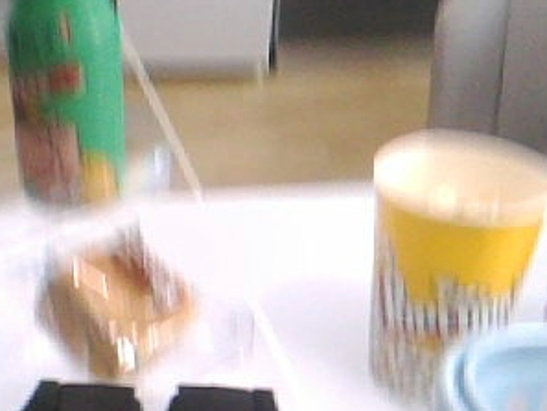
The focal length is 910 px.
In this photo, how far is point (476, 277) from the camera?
2.028 feet

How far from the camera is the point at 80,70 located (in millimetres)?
482

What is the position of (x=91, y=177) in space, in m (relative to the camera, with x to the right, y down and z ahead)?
(-0.104, -0.016, 0.513)

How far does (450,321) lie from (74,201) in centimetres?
27.9

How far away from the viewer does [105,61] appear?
0.492 metres

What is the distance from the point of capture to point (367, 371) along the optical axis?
72.0 centimetres

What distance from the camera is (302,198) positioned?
3.175ft

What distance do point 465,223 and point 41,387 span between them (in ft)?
1.642

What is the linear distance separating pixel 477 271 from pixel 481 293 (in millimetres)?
22

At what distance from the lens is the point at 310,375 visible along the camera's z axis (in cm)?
71.1

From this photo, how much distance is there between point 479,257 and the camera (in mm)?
603

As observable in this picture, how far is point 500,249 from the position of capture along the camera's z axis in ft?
1.967

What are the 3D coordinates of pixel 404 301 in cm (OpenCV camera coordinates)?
(9.0, 6.7, 64.7)

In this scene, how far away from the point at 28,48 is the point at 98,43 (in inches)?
1.48

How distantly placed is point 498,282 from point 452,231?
62 millimetres

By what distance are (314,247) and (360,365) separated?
179 millimetres

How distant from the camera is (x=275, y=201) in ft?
3.142

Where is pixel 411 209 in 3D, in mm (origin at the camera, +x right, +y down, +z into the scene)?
(87, 3, 597)
